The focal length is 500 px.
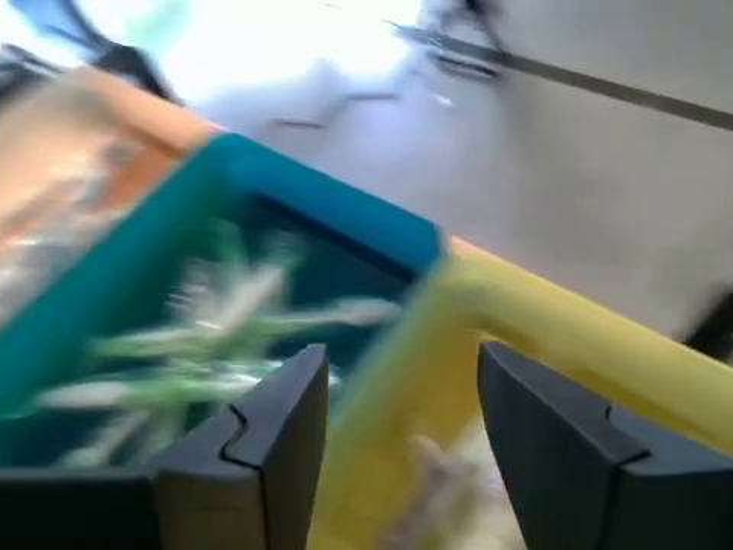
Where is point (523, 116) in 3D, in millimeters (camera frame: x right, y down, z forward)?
(507, -512, 1595)

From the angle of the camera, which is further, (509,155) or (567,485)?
(509,155)

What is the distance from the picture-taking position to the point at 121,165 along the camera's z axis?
1.288 feet

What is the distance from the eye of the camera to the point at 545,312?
224mm

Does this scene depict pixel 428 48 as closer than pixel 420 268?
No

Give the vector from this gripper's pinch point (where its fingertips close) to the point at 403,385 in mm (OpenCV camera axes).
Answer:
(9, 37, 138)

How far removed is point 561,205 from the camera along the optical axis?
4.531 feet

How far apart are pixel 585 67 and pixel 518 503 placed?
189.8 cm

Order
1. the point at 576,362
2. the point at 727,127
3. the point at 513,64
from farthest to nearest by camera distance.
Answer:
the point at 513,64
the point at 727,127
the point at 576,362

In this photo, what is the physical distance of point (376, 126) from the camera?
5.539 feet

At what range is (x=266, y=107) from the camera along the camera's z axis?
185.7 centimetres

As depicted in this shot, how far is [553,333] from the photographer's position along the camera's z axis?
227mm

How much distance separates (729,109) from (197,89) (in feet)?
6.145

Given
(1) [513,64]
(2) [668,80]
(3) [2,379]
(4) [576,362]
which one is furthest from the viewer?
(1) [513,64]

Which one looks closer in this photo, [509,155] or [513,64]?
[509,155]

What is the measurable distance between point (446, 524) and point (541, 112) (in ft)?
5.264

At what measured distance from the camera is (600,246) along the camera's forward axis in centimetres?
128.7

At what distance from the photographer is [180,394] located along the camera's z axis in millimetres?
263

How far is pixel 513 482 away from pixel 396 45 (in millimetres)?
2069

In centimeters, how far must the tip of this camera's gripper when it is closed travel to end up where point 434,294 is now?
12.9

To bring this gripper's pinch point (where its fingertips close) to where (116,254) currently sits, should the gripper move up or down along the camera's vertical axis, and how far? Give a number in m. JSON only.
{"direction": "up", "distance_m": 0.031}

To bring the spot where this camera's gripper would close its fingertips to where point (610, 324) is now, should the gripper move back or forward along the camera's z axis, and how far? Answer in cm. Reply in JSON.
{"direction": "forward", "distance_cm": 9.7}

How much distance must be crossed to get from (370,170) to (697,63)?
112.4 cm

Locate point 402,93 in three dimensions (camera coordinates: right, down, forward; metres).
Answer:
(0.128, -0.645, 1.756)

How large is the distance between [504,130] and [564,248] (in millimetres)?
482

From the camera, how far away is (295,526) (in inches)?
3.05

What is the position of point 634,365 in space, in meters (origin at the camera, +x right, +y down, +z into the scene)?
(0.114, 0.039, 0.210)
